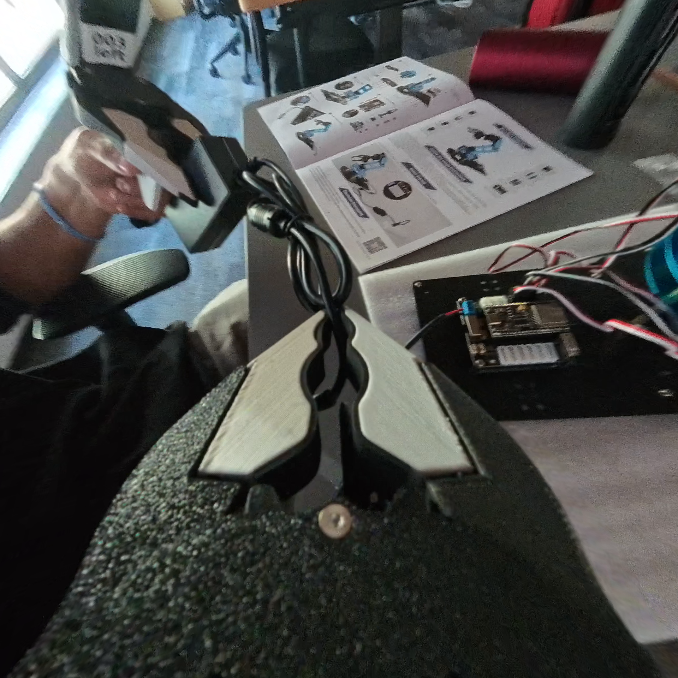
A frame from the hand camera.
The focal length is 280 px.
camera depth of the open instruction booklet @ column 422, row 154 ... 14.6in.
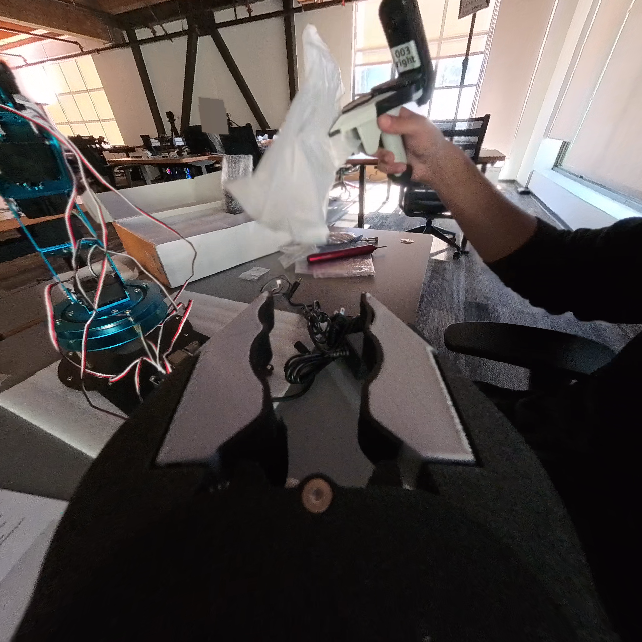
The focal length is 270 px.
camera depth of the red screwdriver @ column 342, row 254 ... 24.3in.
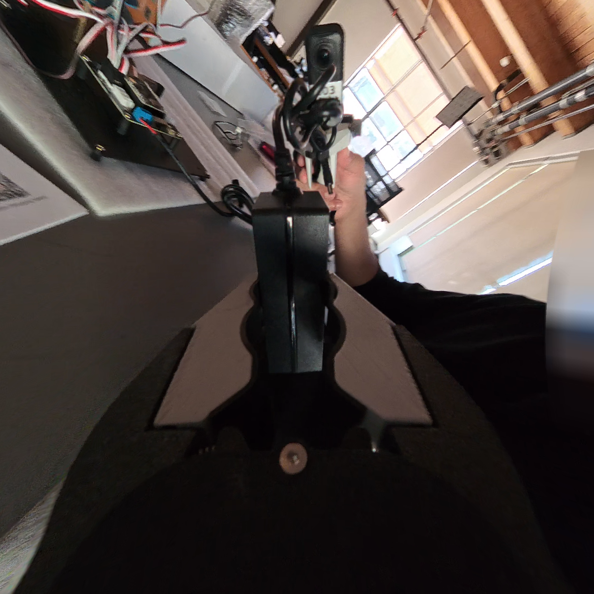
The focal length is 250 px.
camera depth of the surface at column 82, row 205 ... 6.8in.
